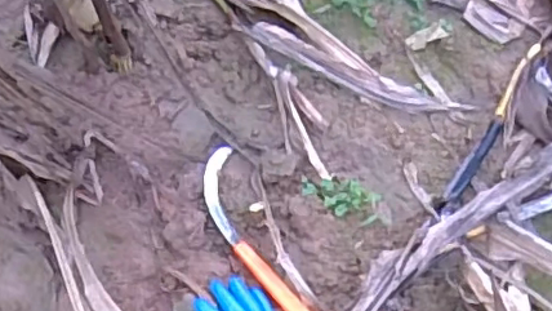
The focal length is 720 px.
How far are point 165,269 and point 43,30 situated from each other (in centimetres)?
50.4

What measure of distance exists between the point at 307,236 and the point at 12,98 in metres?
0.501

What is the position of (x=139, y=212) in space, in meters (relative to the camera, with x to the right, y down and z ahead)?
(-0.231, 0.097, 1.220)

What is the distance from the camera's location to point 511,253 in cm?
113.5

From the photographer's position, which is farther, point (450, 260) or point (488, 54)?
point (488, 54)

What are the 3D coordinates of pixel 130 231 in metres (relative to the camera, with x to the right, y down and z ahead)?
(-0.244, 0.128, 1.206)

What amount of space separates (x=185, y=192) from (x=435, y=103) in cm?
46.9

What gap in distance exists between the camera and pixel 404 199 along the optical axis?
123.8 centimetres

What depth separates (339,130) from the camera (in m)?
1.267

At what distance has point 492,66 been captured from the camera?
129.5 centimetres

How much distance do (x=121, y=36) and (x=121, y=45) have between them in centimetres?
1.6

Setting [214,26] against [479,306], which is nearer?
[479,306]

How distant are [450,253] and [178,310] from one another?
0.455m

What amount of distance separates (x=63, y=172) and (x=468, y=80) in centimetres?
71.7

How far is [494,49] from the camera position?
1.311 metres

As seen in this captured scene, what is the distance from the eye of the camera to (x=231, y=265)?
115.3cm

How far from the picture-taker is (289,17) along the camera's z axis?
1297 millimetres

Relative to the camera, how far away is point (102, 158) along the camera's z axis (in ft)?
4.114

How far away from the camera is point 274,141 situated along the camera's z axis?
126.5 centimetres

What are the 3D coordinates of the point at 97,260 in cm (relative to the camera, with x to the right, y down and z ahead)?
(-29.6, 17.3, 118.5)
